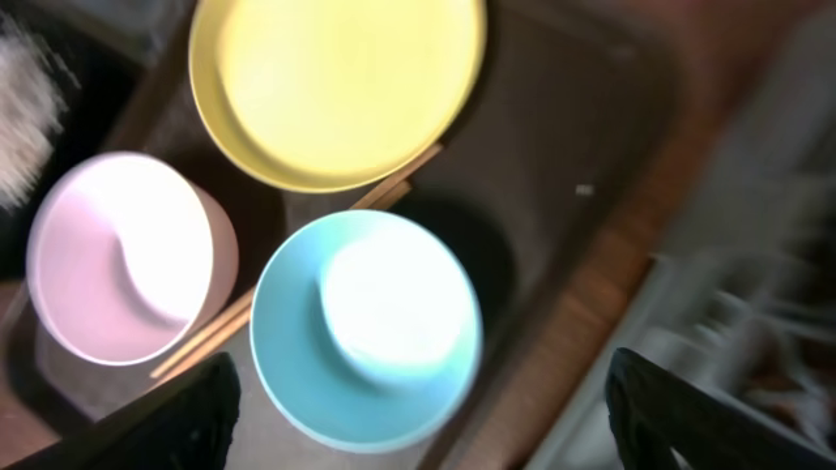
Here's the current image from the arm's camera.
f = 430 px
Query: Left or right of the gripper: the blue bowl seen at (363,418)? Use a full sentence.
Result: To center on the blue bowl, the arm must translate left.
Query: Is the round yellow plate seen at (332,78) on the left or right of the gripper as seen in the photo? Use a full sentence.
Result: To center on the round yellow plate, the arm must translate left.
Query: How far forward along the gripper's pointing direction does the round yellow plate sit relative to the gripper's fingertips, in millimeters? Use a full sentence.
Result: The forward offset of the round yellow plate from the gripper's fingertips along the tool axis is 223 millimeters.
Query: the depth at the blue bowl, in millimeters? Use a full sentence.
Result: The camera sees the blue bowl at a depth of 233 millimeters.
